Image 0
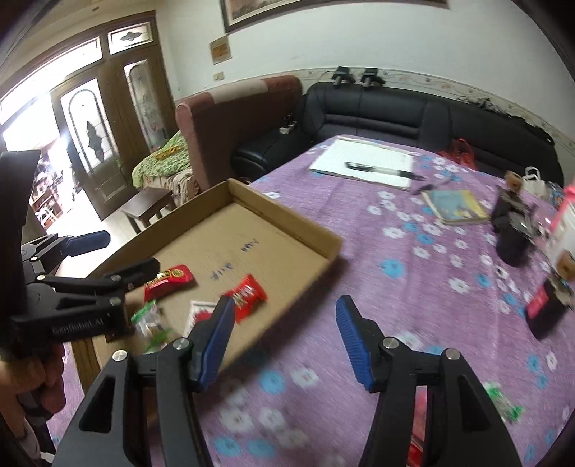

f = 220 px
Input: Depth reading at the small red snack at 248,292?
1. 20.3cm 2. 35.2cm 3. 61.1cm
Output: 1. 20.3cm
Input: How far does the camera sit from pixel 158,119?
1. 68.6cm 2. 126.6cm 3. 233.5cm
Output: 3. 233.5cm
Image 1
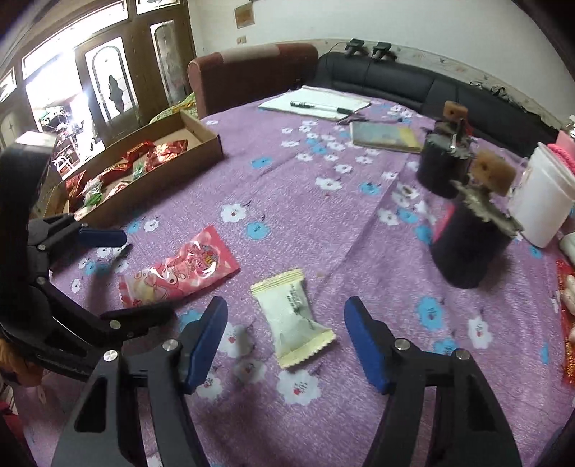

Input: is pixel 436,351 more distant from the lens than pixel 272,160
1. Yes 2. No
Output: 2. No
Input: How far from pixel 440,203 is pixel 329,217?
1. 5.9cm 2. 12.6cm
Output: 2. 12.6cm
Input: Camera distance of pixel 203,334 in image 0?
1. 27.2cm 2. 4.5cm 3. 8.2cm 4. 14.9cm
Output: 3. 8.2cm
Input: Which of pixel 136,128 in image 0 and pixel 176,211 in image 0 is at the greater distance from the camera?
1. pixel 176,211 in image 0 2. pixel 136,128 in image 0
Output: 2. pixel 136,128 in image 0
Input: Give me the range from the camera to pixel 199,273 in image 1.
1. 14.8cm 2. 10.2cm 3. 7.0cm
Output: 1. 14.8cm
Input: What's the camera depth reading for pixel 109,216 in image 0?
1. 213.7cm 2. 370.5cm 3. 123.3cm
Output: 1. 213.7cm
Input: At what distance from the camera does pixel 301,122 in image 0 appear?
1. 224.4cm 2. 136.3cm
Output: 2. 136.3cm
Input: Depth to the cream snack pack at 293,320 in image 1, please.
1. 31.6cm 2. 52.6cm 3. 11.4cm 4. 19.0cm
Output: 3. 11.4cm
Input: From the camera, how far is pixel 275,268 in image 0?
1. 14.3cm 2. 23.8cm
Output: 2. 23.8cm
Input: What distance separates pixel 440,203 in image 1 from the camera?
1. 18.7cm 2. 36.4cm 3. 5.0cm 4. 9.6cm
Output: 1. 18.7cm
